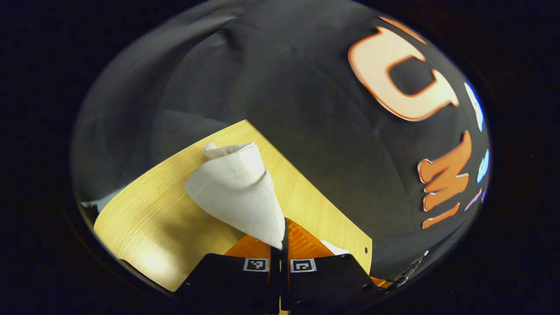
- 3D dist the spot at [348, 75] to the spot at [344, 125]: 0.13 m
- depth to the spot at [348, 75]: 0.20 m
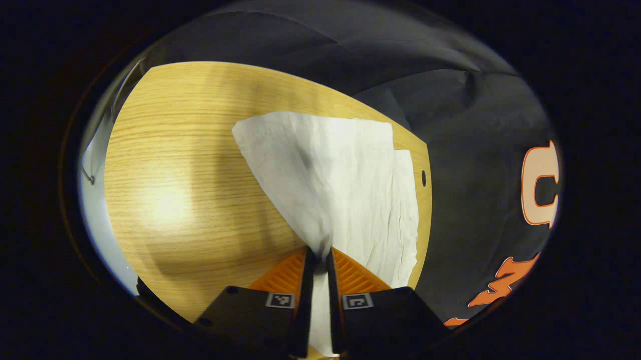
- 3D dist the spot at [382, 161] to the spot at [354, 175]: 0.08 m
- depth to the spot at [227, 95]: 0.11 m
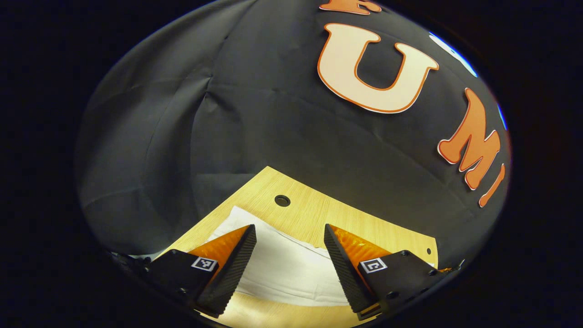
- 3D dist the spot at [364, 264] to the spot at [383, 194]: 0.44 m
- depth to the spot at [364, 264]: 0.06 m
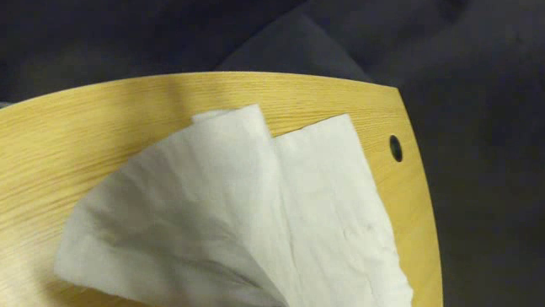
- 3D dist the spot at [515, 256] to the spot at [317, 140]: 0.53 m
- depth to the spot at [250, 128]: 0.26 m
